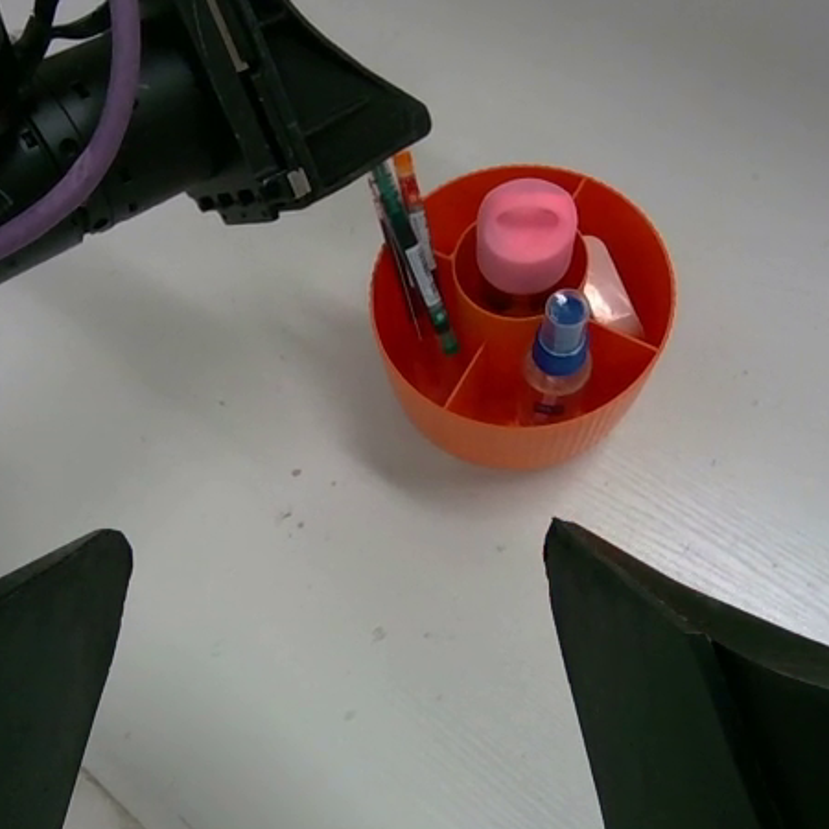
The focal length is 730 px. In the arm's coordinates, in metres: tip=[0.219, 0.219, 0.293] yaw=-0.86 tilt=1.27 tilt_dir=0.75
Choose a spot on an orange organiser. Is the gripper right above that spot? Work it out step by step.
Orange organiser: pixel (457, 396)
Where the gripper would land: (430, 669)
Error right in the image: about 0.026 m
Error up in the image: about 0.114 m
Image right, in the arm's axes = (cos(yaw), sin(yaw)) = (cos(-0.86), sin(-0.86)) = (0.652, -0.758)
Image up, in the arm's axes = (-sin(yaw), cos(yaw)) = (0.758, 0.652)
Move = error right * image right + error up * image up = 0.026 * (0.652, -0.758) + 0.114 * (0.758, 0.652) = (0.103, 0.055) m
Goal = tip + move = (0.219, 0.219) + (0.103, 0.055) = (0.322, 0.274) m
Length of the move = sqrt(0.103^2 + 0.055^2) = 0.117 m
Lined up (within 0.02 m)? 0.117 >= 0.02, so no
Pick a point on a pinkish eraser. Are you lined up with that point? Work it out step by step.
Pinkish eraser: pixel (527, 221)
Where the gripper would land: (430, 669)
Error right in the image: about 0.060 m
Error up in the image: about 0.158 m
Image right, in the arm's axes = (cos(yaw), sin(yaw)) = (cos(-0.86), sin(-0.86)) = (0.652, -0.758)
Image up, in the arm's axes = (-sin(yaw), cos(yaw)) = (0.758, 0.652)
Move = error right * image right + error up * image up = 0.060 * (0.652, -0.758) + 0.158 * (0.758, 0.652) = (0.159, 0.058) m
Goal = tip + move = (0.219, 0.219) + (0.159, 0.058) = (0.378, 0.277) m
Length of the move = sqrt(0.159^2 + 0.058^2) = 0.169 m
Lined up (within 0.02 m)? 0.169 >= 0.02, so no
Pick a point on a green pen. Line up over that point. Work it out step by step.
Green pen: pixel (400, 221)
Where the gripper would land: (430, 669)
Error right in the image: about 0.005 m, ignoring height (the point only appears left of the landing spot because of the viewpoint)
Error up in the image: about 0.195 m
Image right, in the arm's axes = (cos(yaw), sin(yaw)) = (cos(-0.86), sin(-0.86)) = (0.652, -0.758)
Image up, in the arm's axes = (-sin(yaw), cos(yaw)) = (0.758, 0.652)
Move = error right * image right + error up * image up = 0.005 * (0.652, -0.758) + 0.195 * (0.758, 0.652) = (0.151, 0.123) m
Goal = tip + move = (0.219, 0.219) + (0.151, 0.123) = (0.370, 0.342) m
Length of the move = sqrt(0.151^2 + 0.123^2) = 0.195 m
Already lined up (within 0.02 m)? 0.195 >= 0.02, so no
